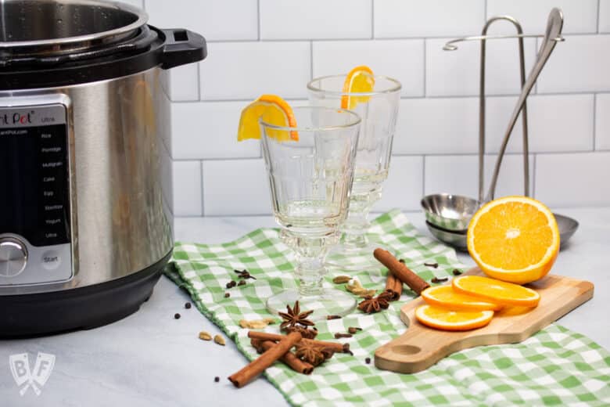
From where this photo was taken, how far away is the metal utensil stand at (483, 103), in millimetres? 1411 mm.
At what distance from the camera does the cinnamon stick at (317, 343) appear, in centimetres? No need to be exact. The cinnamon stick at (317, 343) sits about 116 cm away.
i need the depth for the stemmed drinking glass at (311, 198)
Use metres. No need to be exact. 1.21 m or so.
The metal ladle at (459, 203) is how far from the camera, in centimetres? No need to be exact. I'd estimate 143 cm.
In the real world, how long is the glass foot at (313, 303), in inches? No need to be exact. I'd put the glass foot at (313, 303) at 3 in.
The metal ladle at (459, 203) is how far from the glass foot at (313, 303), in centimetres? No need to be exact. About 25 cm.
